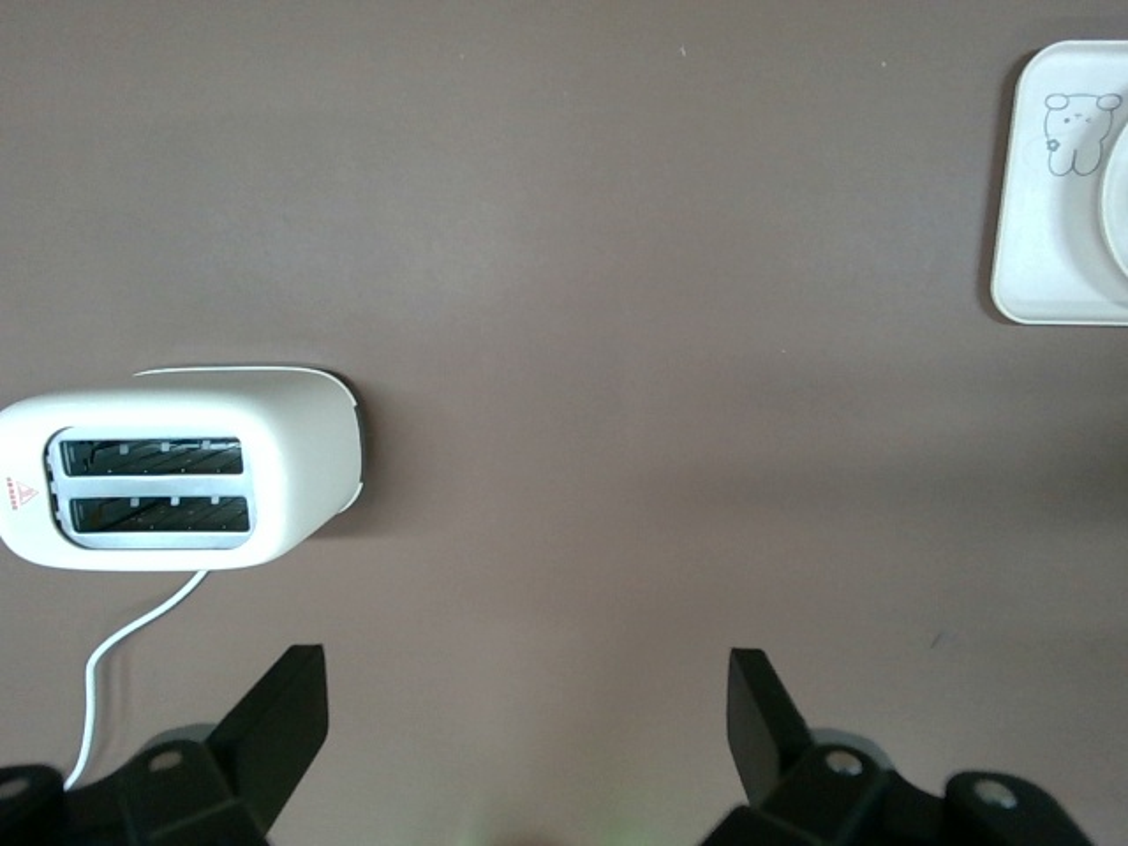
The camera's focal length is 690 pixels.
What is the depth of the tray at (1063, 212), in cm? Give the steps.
True size ≈ 22.3 cm
Edge pixels: (1060, 43), (1060, 323)
Size in pixels = 323 − 43 = 280 px
Depth = focal length × true size ÷ size in pixels = 690 × 22.3 ÷ 280 = 55.0 cm
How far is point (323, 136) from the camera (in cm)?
57.7
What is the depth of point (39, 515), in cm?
47.5
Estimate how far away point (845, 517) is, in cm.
62.3
